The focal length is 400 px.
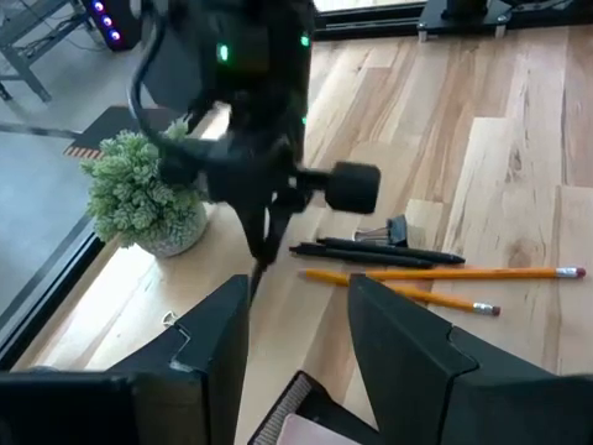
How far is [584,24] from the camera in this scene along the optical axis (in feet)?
1.84

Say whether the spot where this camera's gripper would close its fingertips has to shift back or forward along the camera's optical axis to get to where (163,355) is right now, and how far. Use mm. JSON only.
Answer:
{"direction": "back", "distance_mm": 47}

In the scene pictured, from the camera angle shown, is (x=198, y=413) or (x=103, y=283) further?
(x=103, y=283)

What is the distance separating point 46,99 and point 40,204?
135.0 cm

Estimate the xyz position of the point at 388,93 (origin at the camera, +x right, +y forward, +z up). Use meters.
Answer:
(0.129, 0.575, 0.182)

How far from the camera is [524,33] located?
22.96 inches

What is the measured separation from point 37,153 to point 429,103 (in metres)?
2.80

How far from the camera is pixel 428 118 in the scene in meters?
0.52

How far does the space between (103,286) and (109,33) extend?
3383 mm

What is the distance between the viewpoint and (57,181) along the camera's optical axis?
90.33 inches

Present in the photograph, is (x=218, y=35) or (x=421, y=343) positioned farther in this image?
(x=218, y=35)

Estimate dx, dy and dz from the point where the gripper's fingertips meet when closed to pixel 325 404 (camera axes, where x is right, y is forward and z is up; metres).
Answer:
(0.020, 0.213, -0.127)

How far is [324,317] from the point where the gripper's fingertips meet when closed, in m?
0.28

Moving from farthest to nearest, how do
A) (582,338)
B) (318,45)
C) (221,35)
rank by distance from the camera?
(318,45) > (582,338) > (221,35)

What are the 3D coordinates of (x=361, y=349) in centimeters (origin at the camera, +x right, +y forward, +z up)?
(1.5, 9.4, -3.0)

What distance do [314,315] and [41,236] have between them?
2116 mm

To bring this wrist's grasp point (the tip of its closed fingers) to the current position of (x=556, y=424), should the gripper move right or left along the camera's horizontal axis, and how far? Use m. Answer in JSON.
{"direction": "right", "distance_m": 0.023}

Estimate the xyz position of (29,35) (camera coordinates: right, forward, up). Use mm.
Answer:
(-2241, 3185, 1571)

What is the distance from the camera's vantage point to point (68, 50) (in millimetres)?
3579

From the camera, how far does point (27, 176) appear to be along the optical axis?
7.920ft

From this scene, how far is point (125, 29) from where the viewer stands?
10.380 feet

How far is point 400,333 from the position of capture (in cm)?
7.3

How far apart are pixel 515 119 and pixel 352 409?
1.242 feet

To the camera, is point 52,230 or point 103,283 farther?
point 52,230

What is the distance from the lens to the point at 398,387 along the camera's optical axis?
7.5 centimetres

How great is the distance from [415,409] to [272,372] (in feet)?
1.00

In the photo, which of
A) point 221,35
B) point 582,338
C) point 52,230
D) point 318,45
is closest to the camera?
point 221,35
